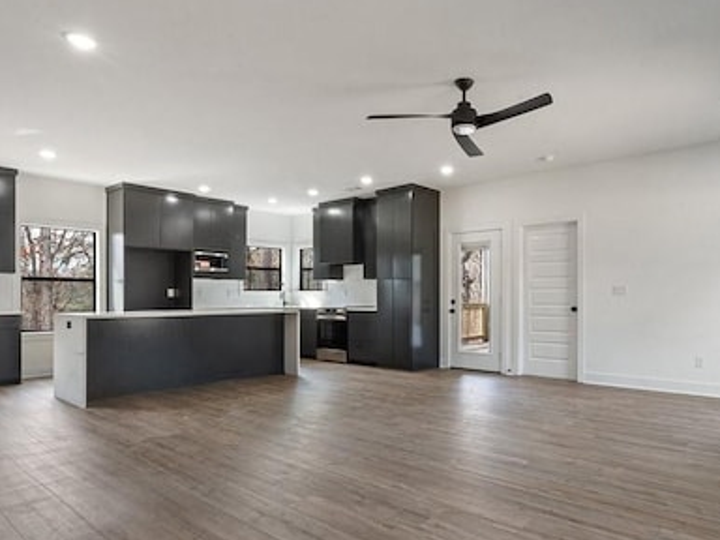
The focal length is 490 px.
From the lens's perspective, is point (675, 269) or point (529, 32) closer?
point (529, 32)

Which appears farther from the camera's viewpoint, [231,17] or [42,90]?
[42,90]

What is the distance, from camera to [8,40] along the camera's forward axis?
3.57 metres

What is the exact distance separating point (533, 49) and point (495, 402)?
3.29 m

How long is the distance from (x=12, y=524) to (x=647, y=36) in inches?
172

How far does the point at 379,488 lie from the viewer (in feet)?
9.15

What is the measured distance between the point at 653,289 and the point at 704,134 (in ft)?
5.63

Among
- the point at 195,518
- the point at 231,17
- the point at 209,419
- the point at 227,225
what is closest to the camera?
the point at 195,518

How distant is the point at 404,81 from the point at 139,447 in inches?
129

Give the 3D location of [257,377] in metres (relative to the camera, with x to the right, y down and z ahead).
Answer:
(-1.25, 1.42, 6.75)

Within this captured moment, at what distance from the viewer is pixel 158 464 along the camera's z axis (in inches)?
135

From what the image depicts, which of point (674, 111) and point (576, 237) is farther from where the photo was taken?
point (576, 237)

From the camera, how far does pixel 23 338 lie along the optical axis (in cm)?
735

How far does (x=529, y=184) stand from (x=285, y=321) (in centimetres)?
382

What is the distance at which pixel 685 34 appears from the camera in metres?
2.79

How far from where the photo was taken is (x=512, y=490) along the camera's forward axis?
2644mm

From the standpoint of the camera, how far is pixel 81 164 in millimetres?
6733

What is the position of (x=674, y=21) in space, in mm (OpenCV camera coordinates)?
(1859, -1473, 2669)

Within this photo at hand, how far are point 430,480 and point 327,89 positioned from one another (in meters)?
2.94

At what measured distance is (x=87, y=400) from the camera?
5379 mm

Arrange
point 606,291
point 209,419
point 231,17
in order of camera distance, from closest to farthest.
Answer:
1. point 231,17
2. point 209,419
3. point 606,291

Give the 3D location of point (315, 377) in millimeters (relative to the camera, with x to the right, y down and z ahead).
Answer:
(-515, 1432, 6689)

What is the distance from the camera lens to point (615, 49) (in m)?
3.02
